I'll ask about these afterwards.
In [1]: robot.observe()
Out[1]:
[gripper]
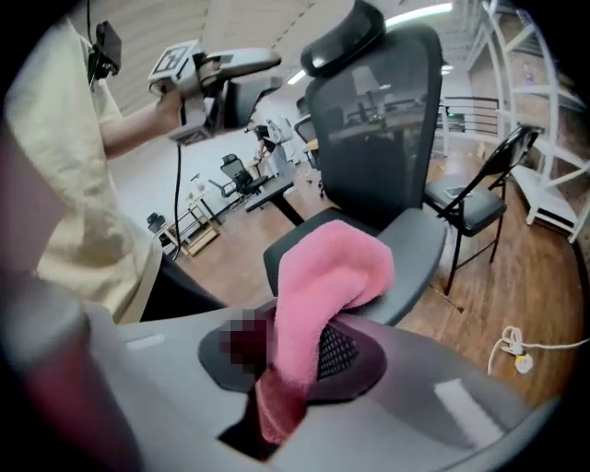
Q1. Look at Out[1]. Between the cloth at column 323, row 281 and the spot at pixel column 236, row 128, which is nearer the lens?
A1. the cloth at column 323, row 281

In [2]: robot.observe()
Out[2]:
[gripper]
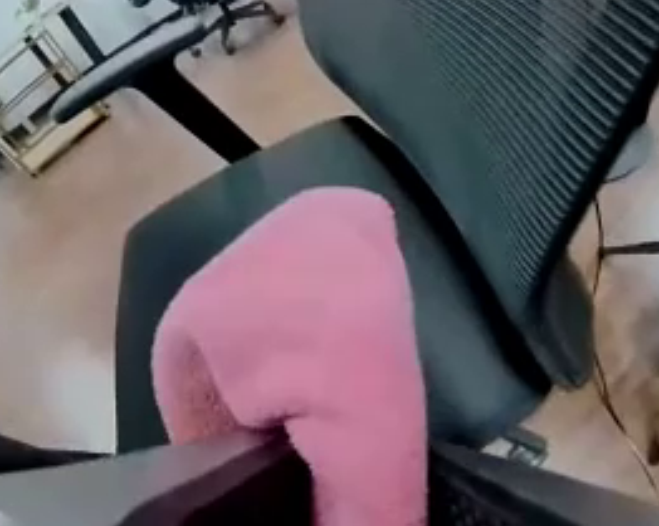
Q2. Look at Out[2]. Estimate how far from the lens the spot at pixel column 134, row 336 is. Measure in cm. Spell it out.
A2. forty-seven centimetres

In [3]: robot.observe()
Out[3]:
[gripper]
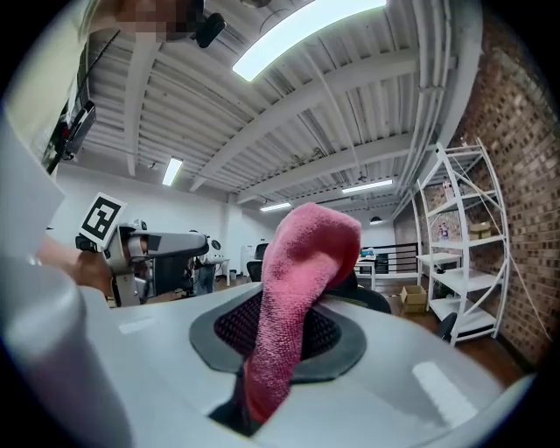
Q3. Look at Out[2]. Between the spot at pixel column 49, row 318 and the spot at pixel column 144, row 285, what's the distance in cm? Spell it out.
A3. one hundred sixteen centimetres

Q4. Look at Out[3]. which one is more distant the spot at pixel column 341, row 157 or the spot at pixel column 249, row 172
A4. the spot at pixel column 249, row 172

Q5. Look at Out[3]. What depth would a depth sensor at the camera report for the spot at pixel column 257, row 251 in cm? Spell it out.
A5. one hundred forty-one centimetres

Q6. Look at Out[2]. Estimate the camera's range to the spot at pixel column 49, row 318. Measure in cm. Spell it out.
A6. one hundred thirty-one centimetres

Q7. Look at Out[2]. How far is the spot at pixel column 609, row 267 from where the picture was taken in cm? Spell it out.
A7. seventy centimetres

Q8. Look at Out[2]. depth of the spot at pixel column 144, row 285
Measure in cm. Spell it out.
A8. fifty-one centimetres

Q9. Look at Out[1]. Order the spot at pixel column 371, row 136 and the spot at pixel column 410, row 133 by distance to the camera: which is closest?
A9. the spot at pixel column 410, row 133

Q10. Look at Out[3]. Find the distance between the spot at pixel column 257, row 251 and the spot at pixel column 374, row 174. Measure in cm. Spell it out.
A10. three hundred sixty-three centimetres

